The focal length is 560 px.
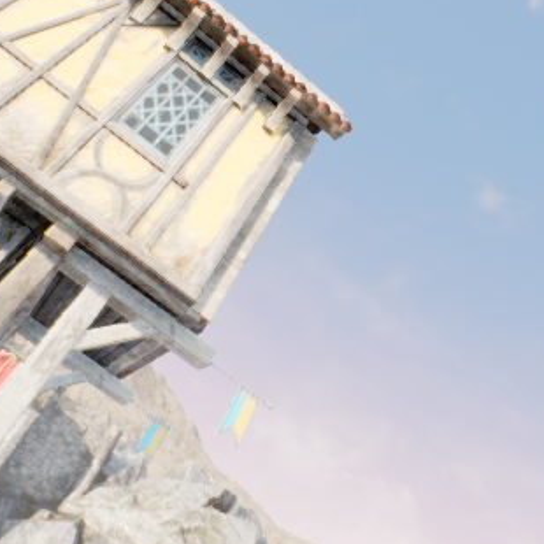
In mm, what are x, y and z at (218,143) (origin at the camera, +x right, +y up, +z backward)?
(-638, 1531, -6366)

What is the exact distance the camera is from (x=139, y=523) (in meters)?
40.7

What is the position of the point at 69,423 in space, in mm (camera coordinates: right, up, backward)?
(-14336, -10140, -42355)

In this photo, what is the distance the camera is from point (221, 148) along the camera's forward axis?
20.7 ft

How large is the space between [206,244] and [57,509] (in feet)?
133

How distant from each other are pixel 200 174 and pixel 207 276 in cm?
115

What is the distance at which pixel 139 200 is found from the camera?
18.6 ft

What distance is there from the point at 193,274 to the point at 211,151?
150 cm

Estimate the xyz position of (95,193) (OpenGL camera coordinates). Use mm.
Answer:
(-1732, 798, -5448)

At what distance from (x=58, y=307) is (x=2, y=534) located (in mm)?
36581

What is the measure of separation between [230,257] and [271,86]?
2.35 meters

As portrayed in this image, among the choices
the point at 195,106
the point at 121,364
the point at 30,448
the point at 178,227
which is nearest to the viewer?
the point at 178,227

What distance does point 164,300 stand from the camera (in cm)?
570

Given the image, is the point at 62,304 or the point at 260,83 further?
the point at 62,304

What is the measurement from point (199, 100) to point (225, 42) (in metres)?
0.80

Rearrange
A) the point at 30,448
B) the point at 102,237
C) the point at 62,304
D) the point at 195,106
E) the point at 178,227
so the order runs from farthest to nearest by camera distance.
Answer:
the point at 30,448
the point at 62,304
the point at 195,106
the point at 178,227
the point at 102,237

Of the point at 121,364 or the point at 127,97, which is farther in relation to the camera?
the point at 121,364

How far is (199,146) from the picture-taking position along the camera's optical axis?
6.22 metres

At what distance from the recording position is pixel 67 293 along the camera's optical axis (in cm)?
678

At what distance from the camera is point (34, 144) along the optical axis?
5.28 metres

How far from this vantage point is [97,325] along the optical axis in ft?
23.4

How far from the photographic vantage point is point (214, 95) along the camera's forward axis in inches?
258

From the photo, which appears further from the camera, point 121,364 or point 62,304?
point 121,364
